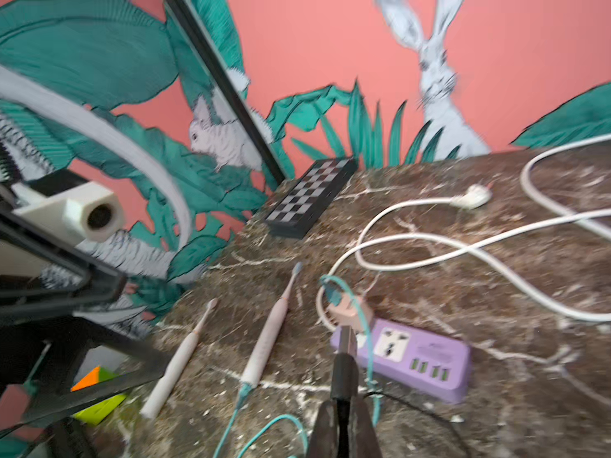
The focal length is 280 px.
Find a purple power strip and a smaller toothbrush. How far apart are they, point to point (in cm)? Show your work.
Purple power strip: pixel (421, 358), depth ≈ 28.7 cm
Smaller toothbrush: pixel (251, 377), depth ≈ 37.8 cm
Gap in the image plane ≈ 21.3 cm
Depth gap = 37.8 - 28.7 = 9.1 cm
Total distance = √(gap in the image plane² + depth gap²) = √(21.3² + 9.1²) = 23.2 cm
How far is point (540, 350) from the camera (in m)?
0.28
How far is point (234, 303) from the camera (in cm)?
53.9
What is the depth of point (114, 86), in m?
0.55
